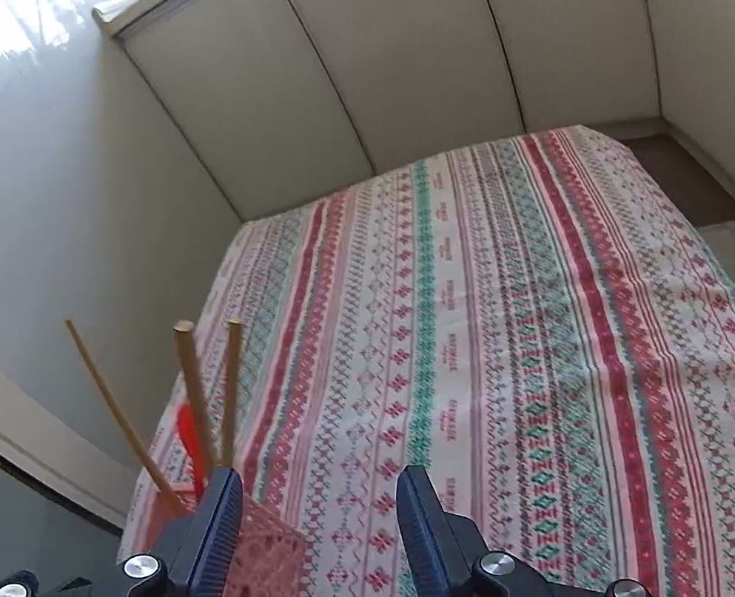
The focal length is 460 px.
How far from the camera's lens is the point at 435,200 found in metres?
0.566

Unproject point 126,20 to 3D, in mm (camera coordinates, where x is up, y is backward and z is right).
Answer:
(681, -811, -529)

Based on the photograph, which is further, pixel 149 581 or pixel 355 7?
pixel 355 7

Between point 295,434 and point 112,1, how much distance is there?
1153 millimetres

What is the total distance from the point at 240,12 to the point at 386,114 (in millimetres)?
420

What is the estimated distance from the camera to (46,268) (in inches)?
22.75

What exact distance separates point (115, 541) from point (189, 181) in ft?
2.794

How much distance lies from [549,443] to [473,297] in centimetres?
17.2

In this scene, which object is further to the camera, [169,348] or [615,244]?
[169,348]

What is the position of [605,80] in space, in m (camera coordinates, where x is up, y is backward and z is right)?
(0.555, -0.919, 0.592)

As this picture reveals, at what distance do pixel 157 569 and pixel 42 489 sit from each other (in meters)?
0.465

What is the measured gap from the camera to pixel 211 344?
524 mm

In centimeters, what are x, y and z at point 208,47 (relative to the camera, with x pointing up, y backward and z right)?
(60.0, -89.9, -34.7)

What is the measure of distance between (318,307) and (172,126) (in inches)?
31.90

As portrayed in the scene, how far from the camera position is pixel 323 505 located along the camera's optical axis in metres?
0.326

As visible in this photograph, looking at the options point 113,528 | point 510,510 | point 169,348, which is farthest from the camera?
point 169,348

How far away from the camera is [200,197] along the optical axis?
1.082m

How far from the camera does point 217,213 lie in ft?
3.748

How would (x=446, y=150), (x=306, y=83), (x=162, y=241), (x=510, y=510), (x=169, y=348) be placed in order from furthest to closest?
(x=446, y=150) > (x=306, y=83) > (x=162, y=241) > (x=169, y=348) > (x=510, y=510)

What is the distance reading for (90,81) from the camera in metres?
0.747

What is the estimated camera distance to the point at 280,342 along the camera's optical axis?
48.3 cm

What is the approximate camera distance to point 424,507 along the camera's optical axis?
0.303ft

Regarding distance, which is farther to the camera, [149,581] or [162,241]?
[162,241]
